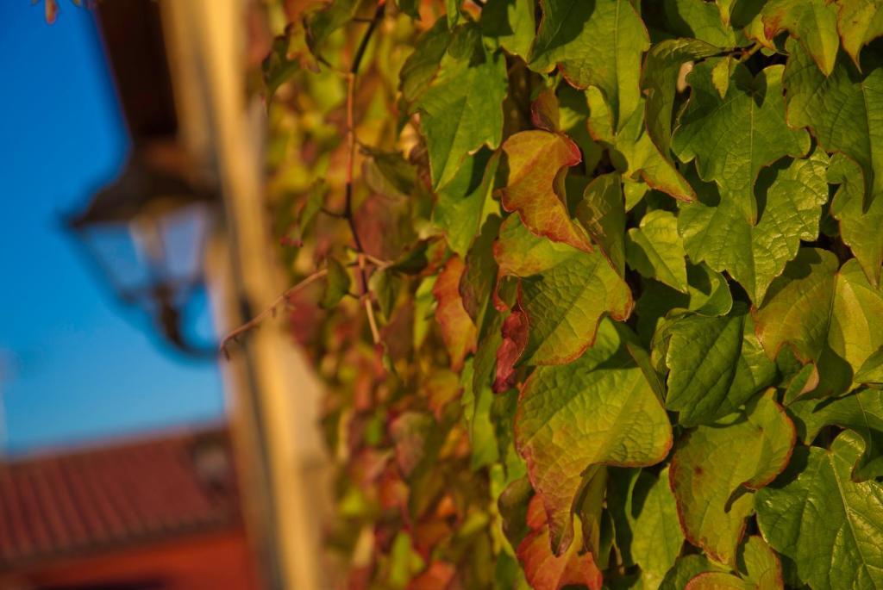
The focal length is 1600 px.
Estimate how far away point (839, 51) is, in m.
0.714
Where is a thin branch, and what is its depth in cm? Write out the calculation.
Location: (270, 308)
Edge pixels: (220, 346), (326, 268)
Apparent size = √((326 − 220)² + (346 − 268)²) = 132 px
Actual size ≈ 8.1 cm
Depth = focal length × actual size / apparent size = 1600 × 8.1 / 132 = 98.2 cm
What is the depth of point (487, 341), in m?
0.814
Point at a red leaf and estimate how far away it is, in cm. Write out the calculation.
Location: (541, 184)
Edge pixels: (525, 132), (558, 241)
Apparent size = √((558 − 525)² + (241 − 132)²) = 114 px
Actual size ≈ 5.5 cm
Depth = focal length × actual size / apparent size = 1600 × 5.5 / 114 = 77.2 cm
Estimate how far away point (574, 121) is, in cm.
80.6
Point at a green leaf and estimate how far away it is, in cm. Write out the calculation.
Location: (584, 429)
Edge pixels: (552, 543), (626, 351)
Apparent size = √((626 − 552)² + (543 − 351)²) = 206 px
Actual size ≈ 9.8 cm
Depth = focal length × actual size / apparent size = 1600 × 9.8 / 206 = 76.1 cm
